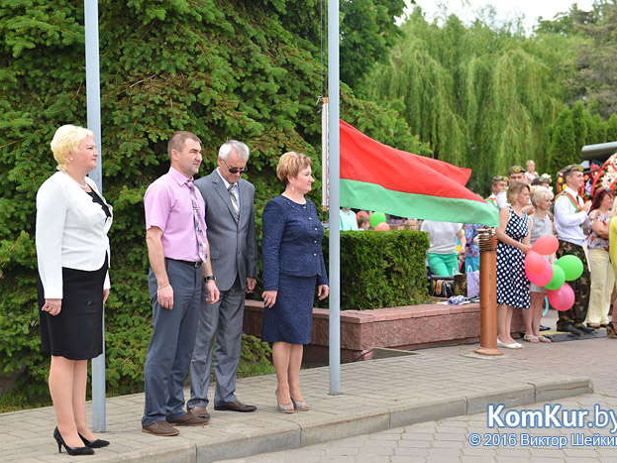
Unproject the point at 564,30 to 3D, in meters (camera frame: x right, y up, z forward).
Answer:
(19.70, 15.50, 65.27)

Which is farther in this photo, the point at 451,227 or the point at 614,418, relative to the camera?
the point at 451,227

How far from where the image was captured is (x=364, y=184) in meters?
7.80

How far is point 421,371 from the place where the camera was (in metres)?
8.32

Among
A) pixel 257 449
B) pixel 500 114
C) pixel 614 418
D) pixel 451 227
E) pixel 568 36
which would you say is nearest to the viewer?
pixel 257 449

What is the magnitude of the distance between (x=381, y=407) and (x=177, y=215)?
7.38 ft

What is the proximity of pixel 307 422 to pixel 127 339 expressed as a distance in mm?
2744

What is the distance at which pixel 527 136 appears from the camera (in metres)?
27.0

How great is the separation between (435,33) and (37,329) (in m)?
23.2

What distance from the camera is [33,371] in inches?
311

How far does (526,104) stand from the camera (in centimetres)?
2787

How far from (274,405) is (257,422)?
693 mm

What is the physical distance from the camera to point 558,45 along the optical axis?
132 ft

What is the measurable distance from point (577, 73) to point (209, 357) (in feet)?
146

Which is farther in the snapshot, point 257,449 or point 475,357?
point 475,357

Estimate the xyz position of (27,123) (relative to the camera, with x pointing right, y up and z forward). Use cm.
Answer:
(-271, 104, 810)

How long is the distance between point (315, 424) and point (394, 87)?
2144 cm

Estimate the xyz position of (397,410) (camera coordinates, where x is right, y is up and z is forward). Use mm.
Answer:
(695, -1399, 6588)

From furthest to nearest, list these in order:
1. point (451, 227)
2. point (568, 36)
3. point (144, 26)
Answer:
point (568, 36) → point (451, 227) → point (144, 26)

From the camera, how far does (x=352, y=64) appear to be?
14.9 m

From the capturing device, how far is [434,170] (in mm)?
8401

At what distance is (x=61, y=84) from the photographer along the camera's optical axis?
861 cm

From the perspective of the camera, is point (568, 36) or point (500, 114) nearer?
point (500, 114)
